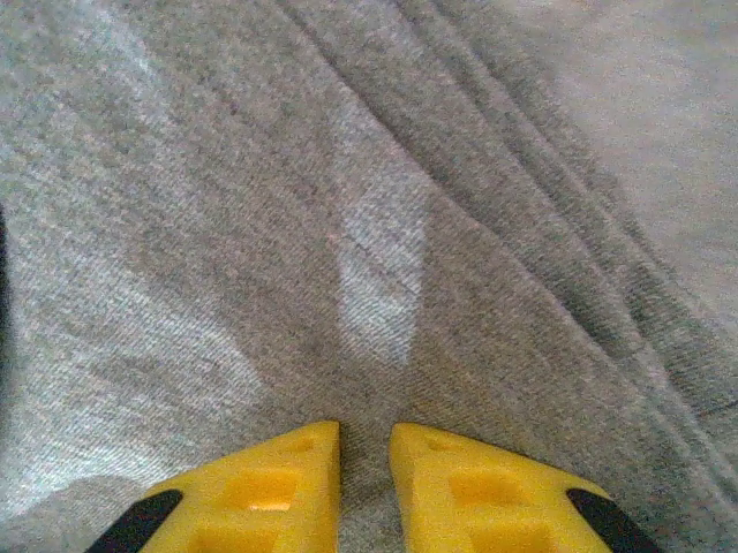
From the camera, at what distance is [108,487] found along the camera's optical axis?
94 mm

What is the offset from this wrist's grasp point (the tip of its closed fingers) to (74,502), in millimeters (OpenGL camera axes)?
(-65, -15, -3)

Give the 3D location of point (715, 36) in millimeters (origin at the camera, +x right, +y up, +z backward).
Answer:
(46, 32, -60)

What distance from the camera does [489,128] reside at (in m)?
0.067

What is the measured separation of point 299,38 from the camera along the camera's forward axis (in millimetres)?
68

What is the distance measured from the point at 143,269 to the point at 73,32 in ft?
0.134

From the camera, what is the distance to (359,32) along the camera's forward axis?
0.067 metres

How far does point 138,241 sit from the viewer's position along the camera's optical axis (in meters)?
0.083

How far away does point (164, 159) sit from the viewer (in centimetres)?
7.8

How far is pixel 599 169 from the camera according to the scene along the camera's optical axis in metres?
0.069

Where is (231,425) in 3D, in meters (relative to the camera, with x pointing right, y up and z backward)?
(-0.028, -0.030, -0.087)

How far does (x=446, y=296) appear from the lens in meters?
0.077

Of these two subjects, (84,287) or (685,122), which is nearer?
(685,122)

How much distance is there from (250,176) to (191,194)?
0.011m

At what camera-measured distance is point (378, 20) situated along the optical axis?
0.215 ft

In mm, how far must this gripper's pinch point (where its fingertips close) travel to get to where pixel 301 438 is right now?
19

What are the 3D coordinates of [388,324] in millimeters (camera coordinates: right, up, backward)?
(3, -9, -79)

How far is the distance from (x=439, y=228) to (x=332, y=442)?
4.2 centimetres

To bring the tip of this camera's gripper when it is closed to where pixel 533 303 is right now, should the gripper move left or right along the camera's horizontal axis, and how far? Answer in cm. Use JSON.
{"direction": "right", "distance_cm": 2.6}

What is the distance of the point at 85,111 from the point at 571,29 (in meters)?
0.080

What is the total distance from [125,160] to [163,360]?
3.8 cm

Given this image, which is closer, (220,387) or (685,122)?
(685,122)
